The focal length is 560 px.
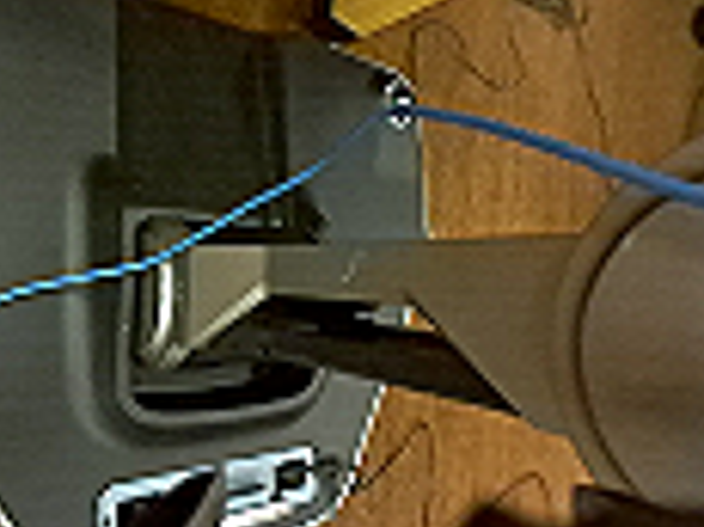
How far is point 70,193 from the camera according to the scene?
438 millimetres

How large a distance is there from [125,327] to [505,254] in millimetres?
322

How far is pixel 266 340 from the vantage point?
0.368 m

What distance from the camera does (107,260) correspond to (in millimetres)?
442

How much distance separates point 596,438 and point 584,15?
1.783 metres

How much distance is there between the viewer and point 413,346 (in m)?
0.300

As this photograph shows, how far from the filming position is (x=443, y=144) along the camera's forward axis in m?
1.236

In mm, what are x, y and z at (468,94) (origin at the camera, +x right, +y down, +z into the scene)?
(263, -386, 1294)

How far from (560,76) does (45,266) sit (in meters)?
1.496

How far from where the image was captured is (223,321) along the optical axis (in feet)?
1.235

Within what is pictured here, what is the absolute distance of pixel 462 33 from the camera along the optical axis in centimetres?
128.3

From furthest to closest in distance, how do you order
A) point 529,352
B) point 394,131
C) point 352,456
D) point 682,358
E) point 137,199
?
point 394,131 > point 352,456 > point 137,199 > point 529,352 > point 682,358

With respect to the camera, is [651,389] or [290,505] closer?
[651,389]

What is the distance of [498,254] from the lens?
22.9 centimetres

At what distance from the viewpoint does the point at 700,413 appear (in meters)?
0.153

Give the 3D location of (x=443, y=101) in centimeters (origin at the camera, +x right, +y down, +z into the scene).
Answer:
(19.8, -35.6, 123.5)

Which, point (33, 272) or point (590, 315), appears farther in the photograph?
point (33, 272)

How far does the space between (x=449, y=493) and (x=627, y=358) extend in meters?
1.207

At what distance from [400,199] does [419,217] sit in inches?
1.49

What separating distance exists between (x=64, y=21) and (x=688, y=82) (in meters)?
2.376

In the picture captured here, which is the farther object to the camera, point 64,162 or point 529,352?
point 64,162

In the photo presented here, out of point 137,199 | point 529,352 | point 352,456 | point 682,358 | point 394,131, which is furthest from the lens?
point 394,131

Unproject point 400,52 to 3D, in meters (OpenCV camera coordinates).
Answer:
(0.098, -0.433, 1.145)
